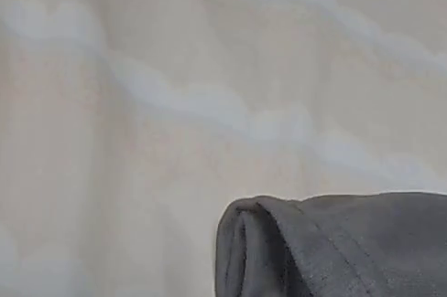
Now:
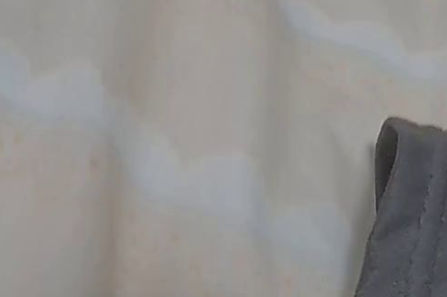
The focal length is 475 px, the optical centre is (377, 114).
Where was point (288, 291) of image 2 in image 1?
out of view
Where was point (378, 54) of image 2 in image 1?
[216, 120]
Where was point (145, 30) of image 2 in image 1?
out of view
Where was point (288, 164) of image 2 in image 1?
[117, 250]
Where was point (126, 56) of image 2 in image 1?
out of view
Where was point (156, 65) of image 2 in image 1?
out of view
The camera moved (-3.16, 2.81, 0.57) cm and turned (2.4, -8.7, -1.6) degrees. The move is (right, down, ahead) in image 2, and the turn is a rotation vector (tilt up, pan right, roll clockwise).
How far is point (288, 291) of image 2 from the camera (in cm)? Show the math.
In image 1: out of view, so can't triangulate
Estimated depth ≈ 10.3 cm
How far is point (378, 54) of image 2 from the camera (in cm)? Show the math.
In image 1: (216, 120)
Lens distortion: too large to triangulate
Estimated depth ≈ 16.0 cm
